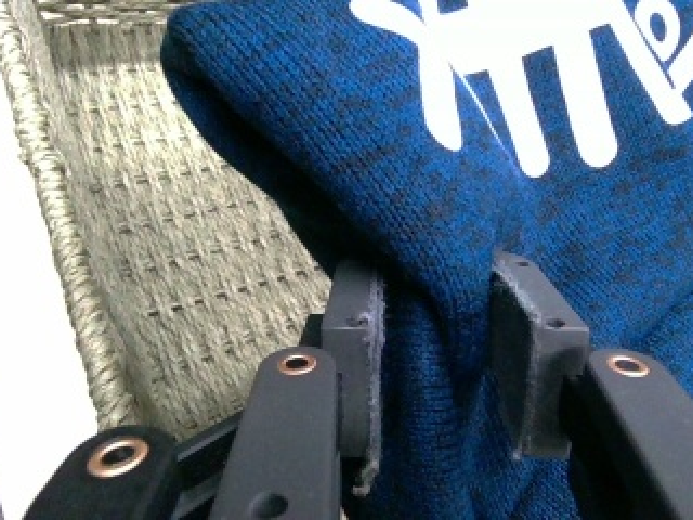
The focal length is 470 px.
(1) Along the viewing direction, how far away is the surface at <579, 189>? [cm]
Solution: approximately 14 cm
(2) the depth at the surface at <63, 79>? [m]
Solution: approximately 0.28 m
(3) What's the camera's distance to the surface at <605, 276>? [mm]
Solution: approximately 134 mm
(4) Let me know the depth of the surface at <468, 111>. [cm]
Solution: approximately 10 cm
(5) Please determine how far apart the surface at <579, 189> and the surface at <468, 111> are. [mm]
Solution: approximately 68 mm
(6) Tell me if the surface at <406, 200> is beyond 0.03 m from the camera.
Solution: yes
